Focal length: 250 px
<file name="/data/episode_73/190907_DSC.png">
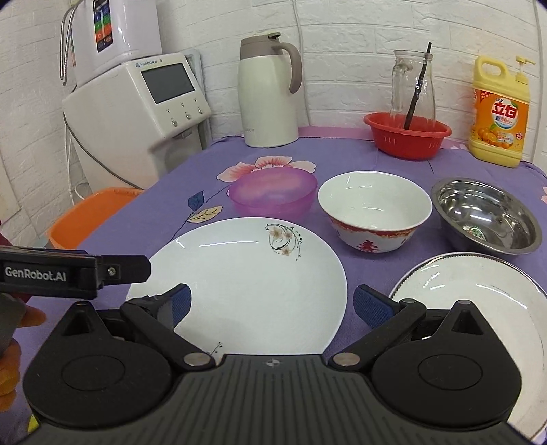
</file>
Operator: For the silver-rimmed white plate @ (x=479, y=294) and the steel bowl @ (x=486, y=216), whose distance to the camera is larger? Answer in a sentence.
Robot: The steel bowl sits farther back.
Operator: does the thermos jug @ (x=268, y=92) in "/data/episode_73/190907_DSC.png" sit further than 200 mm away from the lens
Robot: yes
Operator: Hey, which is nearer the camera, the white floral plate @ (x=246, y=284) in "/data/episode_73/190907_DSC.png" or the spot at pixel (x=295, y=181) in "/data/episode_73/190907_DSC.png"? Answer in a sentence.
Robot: The white floral plate @ (x=246, y=284) in "/data/episode_73/190907_DSC.png" is the nearer one.
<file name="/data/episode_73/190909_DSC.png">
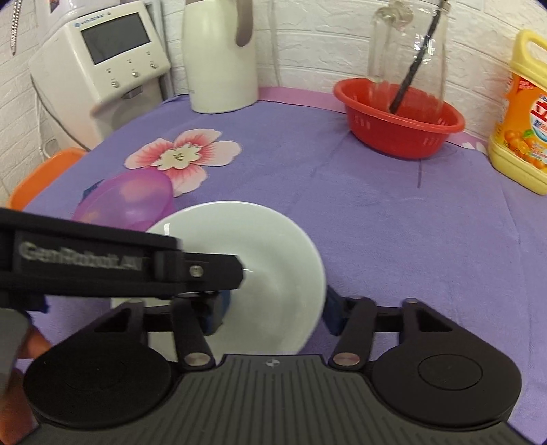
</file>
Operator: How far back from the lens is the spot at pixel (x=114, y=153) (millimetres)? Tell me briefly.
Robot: Approximately 334 mm.
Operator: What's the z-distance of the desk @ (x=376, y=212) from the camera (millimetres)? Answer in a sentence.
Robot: The camera is 220 mm from the desk @ (x=376, y=212).
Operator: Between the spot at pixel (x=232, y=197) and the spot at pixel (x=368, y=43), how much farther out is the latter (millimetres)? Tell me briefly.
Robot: Something like 89 mm.
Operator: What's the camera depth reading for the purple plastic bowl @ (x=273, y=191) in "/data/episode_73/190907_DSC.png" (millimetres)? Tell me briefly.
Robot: 326 mm, roughly.
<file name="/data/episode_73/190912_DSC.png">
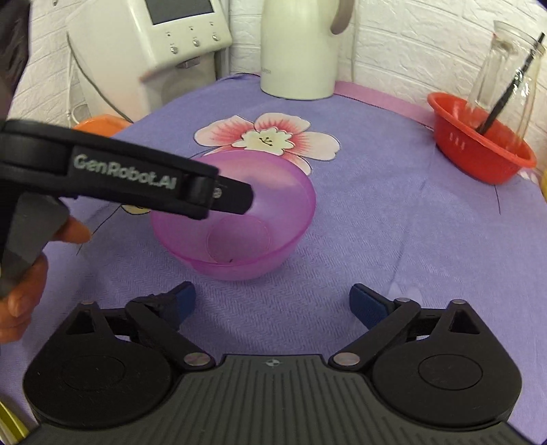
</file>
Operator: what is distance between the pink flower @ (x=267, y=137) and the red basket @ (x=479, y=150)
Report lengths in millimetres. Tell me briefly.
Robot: About 257 mm, straight-line.
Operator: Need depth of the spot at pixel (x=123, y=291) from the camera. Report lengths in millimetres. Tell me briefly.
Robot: Close to 153 mm.
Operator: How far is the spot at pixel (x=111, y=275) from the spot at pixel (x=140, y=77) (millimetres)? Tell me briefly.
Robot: ~403 mm
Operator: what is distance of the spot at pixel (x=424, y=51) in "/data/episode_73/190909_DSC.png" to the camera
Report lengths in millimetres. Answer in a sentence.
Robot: That's 207 mm.
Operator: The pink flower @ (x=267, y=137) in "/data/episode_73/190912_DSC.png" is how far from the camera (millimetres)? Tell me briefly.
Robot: Approximately 284 mm.
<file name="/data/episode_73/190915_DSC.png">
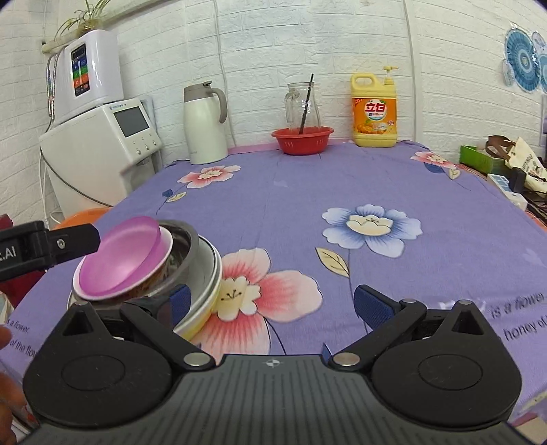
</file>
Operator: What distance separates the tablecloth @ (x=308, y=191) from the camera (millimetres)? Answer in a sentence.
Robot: The tablecloth @ (x=308, y=191) sits about 460 mm away.
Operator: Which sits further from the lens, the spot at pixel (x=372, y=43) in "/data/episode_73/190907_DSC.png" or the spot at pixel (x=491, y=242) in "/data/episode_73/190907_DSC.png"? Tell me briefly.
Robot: The spot at pixel (x=372, y=43) in "/data/episode_73/190907_DSC.png", I'd say.
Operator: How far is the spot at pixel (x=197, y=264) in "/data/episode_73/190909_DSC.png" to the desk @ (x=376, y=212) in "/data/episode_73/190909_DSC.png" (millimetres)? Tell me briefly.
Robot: Straight line: 180 mm.
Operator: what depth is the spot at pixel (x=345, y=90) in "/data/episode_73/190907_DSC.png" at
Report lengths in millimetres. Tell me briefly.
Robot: Depth: 543 mm.
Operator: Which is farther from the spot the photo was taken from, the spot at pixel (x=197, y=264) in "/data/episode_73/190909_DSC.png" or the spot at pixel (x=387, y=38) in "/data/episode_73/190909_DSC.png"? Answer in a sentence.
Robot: The more distant is the spot at pixel (x=387, y=38) in "/data/episode_73/190909_DSC.png".
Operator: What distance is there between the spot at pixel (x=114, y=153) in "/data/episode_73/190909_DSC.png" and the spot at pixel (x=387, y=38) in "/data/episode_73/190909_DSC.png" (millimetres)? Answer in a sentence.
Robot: I'd say 410 mm.
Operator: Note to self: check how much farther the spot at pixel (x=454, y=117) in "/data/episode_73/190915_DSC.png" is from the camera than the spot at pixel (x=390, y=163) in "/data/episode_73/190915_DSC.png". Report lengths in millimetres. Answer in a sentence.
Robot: It's 176 mm farther away.
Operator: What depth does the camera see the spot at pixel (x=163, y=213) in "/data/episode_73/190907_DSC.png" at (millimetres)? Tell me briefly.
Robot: Close to 350 mm.
